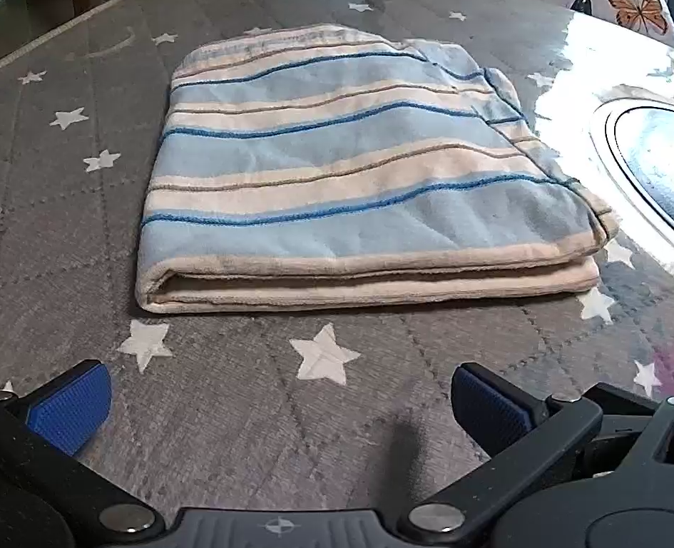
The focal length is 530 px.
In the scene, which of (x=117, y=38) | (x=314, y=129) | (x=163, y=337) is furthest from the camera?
(x=117, y=38)

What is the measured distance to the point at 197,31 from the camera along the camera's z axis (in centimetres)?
39.9

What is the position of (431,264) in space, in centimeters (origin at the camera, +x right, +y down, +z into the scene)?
(3.7, -0.3, 20.3)

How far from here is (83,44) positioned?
1.231 ft

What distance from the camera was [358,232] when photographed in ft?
0.690

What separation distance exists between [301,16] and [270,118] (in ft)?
0.730

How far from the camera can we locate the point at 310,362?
0.194 m

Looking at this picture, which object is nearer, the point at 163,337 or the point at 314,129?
the point at 163,337

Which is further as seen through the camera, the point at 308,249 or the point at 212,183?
the point at 212,183

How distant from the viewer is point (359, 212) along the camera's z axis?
0.723 ft

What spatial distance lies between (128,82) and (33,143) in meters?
0.087

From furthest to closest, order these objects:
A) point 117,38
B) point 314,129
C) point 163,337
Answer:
point 117,38
point 314,129
point 163,337

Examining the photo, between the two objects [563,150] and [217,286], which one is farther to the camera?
[563,150]

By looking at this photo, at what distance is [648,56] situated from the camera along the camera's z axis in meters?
0.497

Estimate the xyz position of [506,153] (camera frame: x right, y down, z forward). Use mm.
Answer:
(85, -58, 250)

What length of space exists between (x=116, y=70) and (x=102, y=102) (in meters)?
0.048

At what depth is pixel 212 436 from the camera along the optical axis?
169 millimetres

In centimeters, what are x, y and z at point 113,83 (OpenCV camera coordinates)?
(-15.5, -13.2, 32.9)

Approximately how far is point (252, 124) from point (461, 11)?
0.343m

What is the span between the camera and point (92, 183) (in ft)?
0.829

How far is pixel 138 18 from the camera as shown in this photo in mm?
420

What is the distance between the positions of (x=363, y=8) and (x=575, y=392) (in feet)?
1.346

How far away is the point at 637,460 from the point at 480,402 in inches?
2.11
